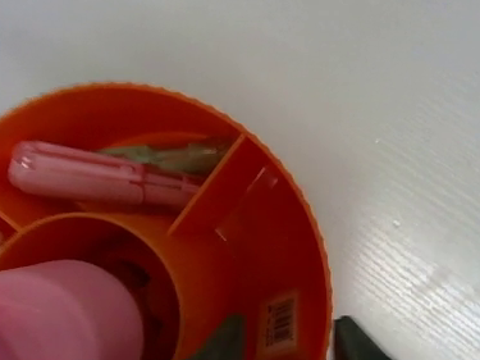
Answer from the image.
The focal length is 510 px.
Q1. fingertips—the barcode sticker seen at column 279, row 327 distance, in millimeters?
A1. 42 millimeters

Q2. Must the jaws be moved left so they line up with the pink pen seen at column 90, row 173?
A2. Yes

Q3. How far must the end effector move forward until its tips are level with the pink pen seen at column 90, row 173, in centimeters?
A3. 6.4 centimeters

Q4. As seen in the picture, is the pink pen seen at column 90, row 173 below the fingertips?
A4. No

